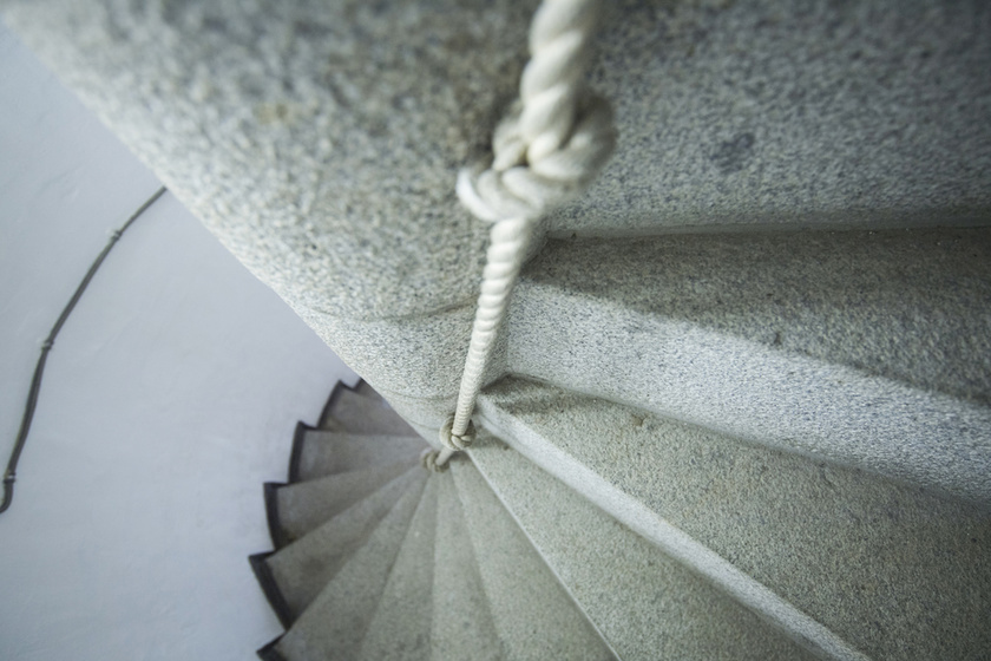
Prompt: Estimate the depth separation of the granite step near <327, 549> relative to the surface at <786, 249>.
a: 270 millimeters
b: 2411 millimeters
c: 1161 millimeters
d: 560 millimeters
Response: c

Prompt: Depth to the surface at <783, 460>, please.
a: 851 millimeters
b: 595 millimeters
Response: a

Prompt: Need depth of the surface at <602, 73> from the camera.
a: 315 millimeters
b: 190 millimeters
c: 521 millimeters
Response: c

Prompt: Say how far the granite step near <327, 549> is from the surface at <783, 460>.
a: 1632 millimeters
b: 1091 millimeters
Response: a

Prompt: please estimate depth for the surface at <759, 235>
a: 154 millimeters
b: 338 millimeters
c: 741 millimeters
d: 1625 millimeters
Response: c

